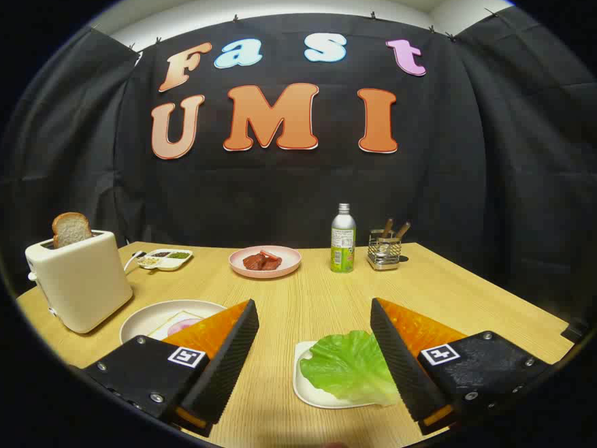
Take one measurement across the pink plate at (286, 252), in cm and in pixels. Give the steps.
Real span: about 20.5 cm
Edge pixels: (230, 264), (301, 259)
Span in the image = sqrt((301 - 230)^2 + (264 - 259)^2) = 71 px
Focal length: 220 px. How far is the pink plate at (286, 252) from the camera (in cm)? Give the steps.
Depth = focal length * real span / span in the image = 220 * 20.5 / 71 = 63.5 cm
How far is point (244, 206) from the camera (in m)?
0.859
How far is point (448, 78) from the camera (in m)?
0.701
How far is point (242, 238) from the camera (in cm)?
88.3
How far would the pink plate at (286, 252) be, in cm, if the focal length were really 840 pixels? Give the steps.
Depth = focal length * real span / span in the image = 840 * 20.5 / 71 = 242.5 cm
